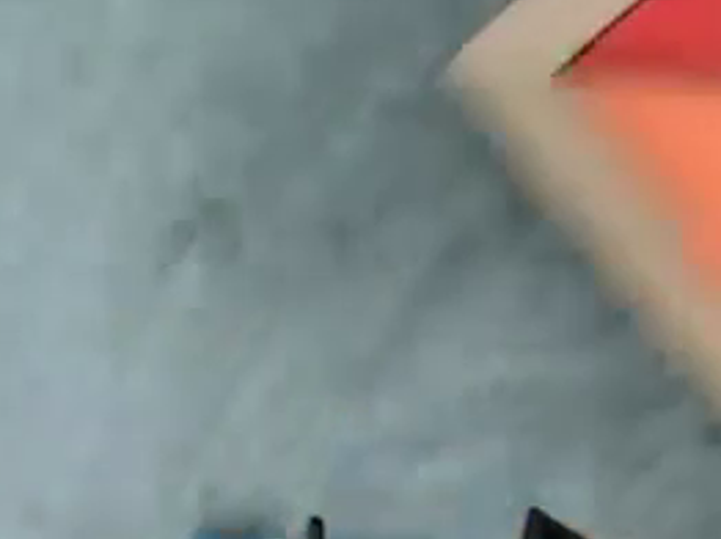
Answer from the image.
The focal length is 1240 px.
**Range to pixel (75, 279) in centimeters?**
17.5 centimetres

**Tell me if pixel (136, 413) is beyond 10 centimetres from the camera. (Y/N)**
Y

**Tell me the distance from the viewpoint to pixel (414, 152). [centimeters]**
16.4 centimetres

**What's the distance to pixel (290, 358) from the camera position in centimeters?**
17.0 centimetres

